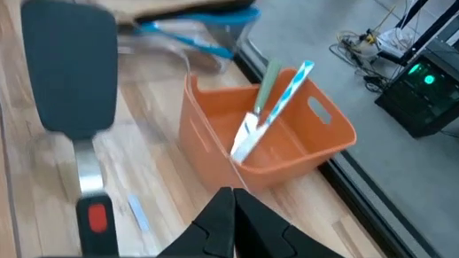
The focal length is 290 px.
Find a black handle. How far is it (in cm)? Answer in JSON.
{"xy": [94, 207], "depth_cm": 21.9}
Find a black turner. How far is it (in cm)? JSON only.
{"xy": [68, 29], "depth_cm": 25.5}
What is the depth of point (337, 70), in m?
2.696
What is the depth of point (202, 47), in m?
0.470
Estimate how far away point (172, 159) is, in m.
0.348
